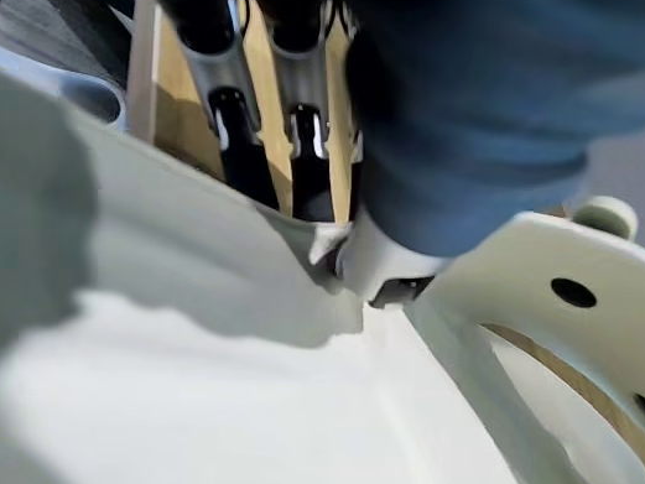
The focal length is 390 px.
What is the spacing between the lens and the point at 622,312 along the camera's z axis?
0.133m

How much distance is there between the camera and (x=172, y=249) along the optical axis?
12.9 centimetres

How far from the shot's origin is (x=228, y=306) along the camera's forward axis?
13.2 cm

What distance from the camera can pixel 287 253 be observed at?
0.151m

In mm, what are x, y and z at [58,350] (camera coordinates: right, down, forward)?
(-67, 28, 101)

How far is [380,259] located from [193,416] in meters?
0.068

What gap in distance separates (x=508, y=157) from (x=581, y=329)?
0.124m

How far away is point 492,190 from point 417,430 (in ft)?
0.382

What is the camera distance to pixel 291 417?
124mm

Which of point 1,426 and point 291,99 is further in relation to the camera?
point 291,99

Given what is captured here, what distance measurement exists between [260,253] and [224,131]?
0.046 m

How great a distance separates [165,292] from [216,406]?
0.038 meters

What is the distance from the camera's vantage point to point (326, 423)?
5.10 inches

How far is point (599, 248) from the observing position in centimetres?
12.6

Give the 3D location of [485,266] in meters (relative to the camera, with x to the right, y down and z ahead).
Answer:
(0.069, 0.011, 0.160)

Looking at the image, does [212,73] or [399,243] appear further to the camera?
[212,73]

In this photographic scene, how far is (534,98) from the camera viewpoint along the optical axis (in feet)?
0.181

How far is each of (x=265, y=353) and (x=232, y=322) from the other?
15mm

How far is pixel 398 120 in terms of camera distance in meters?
0.068

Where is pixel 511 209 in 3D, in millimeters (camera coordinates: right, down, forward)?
(38, -6, 76)

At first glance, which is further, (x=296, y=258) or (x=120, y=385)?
(x=296, y=258)
